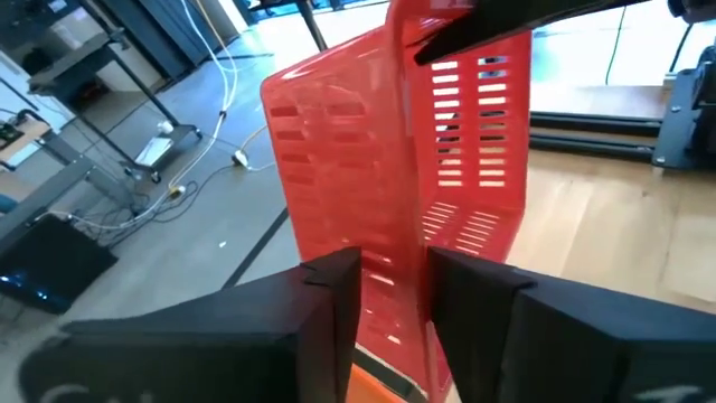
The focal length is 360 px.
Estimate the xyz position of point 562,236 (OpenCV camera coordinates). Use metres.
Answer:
(0.284, 0.046, 0.508)

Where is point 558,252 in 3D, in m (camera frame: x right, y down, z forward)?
(0.271, 0.066, 0.494)

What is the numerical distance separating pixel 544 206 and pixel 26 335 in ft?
9.797

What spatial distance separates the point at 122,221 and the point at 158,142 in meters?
0.850

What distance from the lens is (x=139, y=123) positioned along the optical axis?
3.652m

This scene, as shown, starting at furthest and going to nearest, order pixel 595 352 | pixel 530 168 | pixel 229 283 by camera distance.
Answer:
pixel 229 283 > pixel 530 168 > pixel 595 352

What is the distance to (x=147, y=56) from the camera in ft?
13.840

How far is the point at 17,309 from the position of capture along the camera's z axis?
2401 mm

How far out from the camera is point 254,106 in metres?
3.229

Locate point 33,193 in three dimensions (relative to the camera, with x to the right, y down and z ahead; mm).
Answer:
(-2045, -68, 2233)

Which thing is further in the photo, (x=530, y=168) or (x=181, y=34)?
(x=181, y=34)

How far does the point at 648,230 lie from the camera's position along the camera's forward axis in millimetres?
469

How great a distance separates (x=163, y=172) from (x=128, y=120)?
129.6 cm

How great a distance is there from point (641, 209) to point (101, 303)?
2.647 meters

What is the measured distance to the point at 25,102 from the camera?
3010 mm

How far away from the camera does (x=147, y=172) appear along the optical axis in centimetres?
300.4

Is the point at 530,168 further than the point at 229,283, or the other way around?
the point at 229,283

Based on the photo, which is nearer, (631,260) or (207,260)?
(631,260)

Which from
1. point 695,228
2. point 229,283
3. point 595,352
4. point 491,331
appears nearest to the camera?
point 595,352

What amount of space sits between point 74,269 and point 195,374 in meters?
2.886

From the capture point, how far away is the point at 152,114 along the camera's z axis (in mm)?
3682

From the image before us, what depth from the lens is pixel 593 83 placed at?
746mm

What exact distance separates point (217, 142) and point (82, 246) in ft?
4.049
